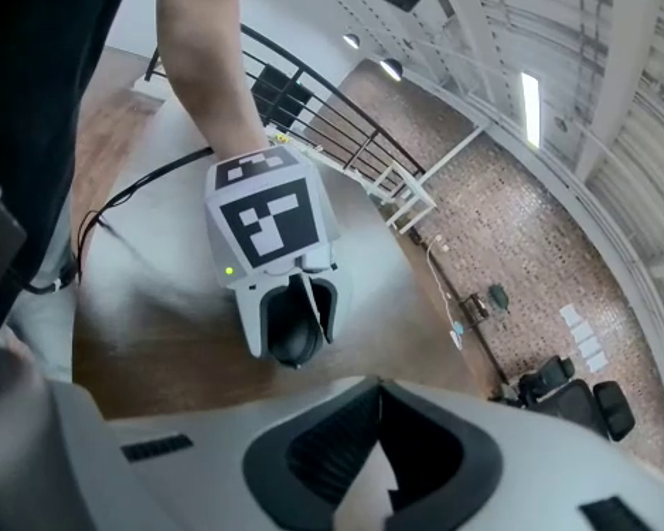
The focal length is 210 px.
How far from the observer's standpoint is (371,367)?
317 mm

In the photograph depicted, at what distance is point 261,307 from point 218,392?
0.317 feet

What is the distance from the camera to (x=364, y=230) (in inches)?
25.01

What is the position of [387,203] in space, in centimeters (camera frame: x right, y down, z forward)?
(93.3, -109.5, 355.2)

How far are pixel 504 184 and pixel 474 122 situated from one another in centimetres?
129.5

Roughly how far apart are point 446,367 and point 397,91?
18.278 ft

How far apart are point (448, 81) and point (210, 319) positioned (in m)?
5.20

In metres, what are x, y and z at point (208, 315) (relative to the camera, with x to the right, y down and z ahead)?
(-0.141, 0.055, 0.234)

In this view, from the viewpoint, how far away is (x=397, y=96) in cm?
391.7

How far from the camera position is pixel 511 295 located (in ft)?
7.92

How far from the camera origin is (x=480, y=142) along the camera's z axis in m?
2.77

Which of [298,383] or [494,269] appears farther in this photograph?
[494,269]

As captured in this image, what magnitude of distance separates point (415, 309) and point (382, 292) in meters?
0.12

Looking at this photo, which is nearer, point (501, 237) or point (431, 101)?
point (501, 237)

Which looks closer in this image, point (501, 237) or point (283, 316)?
point (283, 316)

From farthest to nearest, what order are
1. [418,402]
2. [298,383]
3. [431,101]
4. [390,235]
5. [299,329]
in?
[431,101] → [390,235] → [298,383] → [299,329] → [418,402]

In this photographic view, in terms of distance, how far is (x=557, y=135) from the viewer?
161.1 cm

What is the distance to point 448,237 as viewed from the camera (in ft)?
10.41

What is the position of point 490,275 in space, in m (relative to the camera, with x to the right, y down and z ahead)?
(2.367, 0.150, 2.658)

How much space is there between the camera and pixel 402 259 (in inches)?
26.83

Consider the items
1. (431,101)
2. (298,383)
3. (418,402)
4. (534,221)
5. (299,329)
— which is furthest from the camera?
(431,101)

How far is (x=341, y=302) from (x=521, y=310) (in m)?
3.44

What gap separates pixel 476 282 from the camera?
2804mm
